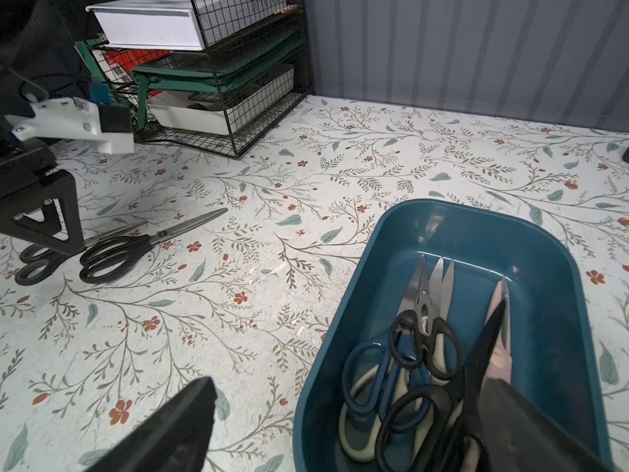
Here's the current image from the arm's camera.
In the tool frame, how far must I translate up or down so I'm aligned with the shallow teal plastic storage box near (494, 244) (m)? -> down: 0.047 metres
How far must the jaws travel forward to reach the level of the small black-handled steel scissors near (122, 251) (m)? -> 0.233 metres
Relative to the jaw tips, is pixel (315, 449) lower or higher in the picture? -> lower
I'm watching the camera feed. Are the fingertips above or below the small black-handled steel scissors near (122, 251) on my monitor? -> below
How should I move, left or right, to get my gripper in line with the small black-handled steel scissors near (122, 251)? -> left
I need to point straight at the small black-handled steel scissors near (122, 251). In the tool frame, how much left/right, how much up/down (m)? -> left: 0.282 metres, down: 0.085 metres
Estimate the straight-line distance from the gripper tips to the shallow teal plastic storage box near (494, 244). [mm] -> 239 millimetres
